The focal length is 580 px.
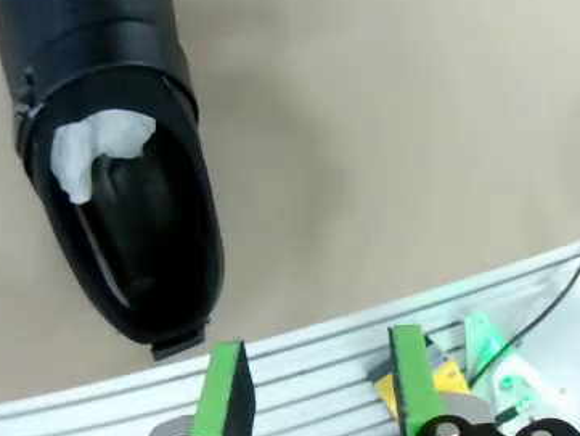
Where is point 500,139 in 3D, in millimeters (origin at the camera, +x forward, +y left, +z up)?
(364, -138, 52)

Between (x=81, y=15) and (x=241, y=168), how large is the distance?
134 mm

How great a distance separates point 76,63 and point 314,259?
19.3 centimetres

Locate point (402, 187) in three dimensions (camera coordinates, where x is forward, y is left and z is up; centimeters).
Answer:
(35.4, -6.9, 1.9)

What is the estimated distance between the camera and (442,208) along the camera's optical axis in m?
0.37

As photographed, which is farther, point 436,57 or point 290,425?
point 290,425

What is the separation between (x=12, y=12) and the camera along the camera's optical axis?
0.23 m

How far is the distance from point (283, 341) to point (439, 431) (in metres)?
0.42

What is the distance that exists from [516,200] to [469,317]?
8.34 inches

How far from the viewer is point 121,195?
227mm

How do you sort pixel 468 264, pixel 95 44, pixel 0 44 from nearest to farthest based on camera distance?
1. pixel 95 44
2. pixel 0 44
3. pixel 468 264

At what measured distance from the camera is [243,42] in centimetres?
30.5

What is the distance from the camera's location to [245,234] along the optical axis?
335 millimetres

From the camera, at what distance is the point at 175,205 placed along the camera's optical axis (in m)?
0.23

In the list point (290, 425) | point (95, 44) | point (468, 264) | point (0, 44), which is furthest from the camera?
point (290, 425)

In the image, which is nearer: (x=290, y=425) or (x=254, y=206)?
(x=254, y=206)

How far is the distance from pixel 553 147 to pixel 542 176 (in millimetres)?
22

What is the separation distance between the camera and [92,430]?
1.606 ft

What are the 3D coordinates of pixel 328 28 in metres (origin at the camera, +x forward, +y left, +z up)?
(0.315, -0.021, 0.106)

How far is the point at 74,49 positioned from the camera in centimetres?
20.8

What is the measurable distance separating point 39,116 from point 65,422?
14.45 inches

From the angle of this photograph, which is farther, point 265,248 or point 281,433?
point 281,433

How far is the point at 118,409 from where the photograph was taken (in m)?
0.49
